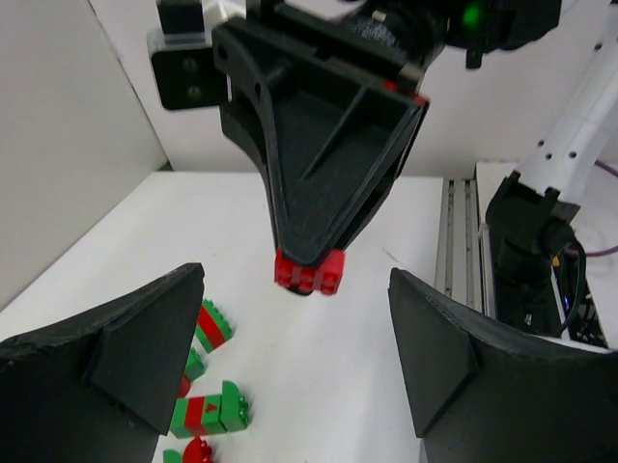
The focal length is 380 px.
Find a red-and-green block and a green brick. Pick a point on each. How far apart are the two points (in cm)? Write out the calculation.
Red-and-green block: at (213, 332), depth ≈ 49.9 cm
Green brick: at (235, 407), depth ≈ 41.3 cm
Gap across the image ≈ 7.5 cm
Depth gap = 49.9 - 41.3 = 8.6 cm
Total distance = sqrt(gap across the image^2 + depth gap^2) = sqrt(7.5^2 + 8.6^2) = 11.4 cm
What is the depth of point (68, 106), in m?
0.717
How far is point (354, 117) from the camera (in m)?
0.153
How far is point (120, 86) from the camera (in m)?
0.823
